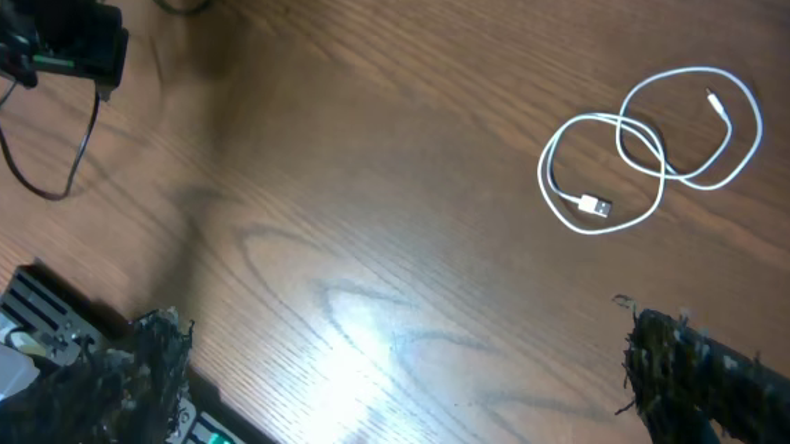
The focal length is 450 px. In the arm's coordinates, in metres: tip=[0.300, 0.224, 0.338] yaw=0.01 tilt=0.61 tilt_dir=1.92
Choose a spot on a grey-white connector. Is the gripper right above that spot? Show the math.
Grey-white connector: at (590, 204)
Spot straight below the gripper: (480, 281)
Offset right in the picture ≈ 0.101 m
Offset up in the picture ≈ 0.070 m
Picture right, in the arm's axes = (cos(yaw), sin(yaw)) = (cos(0.01), sin(0.01)) = (1.000, 0.010)
Picture up, in the arm's axes = (-sin(yaw), cos(yaw)) = (-0.010, 1.000)
Move = offset right × picture right + offset up × picture up = 0.101 × (1.000, 0.010) + 0.070 × (-0.010, 1.000) = (0.100, 0.071) m
Goal = tip + move = (0.300, 0.224) + (0.100, 0.071) = (0.400, 0.295) m
Distance to move = √(0.100² + 0.071²) = 0.123 m
Lined up (within 0.02 m)? 0.123 ≥ 0.02, so no
